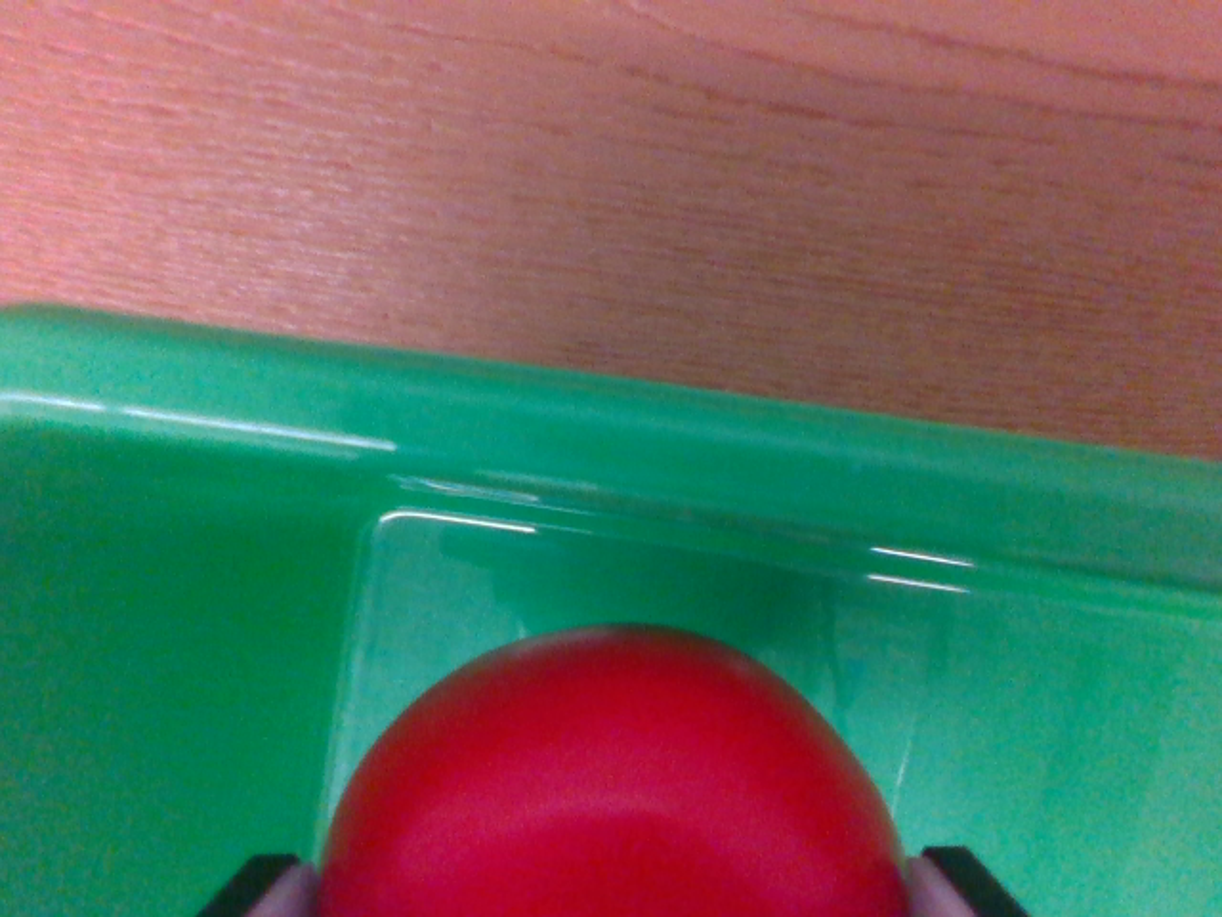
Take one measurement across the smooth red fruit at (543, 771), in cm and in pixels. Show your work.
Physical span ≈ 6.3 cm
Edges: (358, 771), (863, 771)
Span in the image = 863 - 358 = 505 px
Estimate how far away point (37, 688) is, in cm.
15.3
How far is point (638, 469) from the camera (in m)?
0.121
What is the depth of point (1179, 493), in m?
0.120
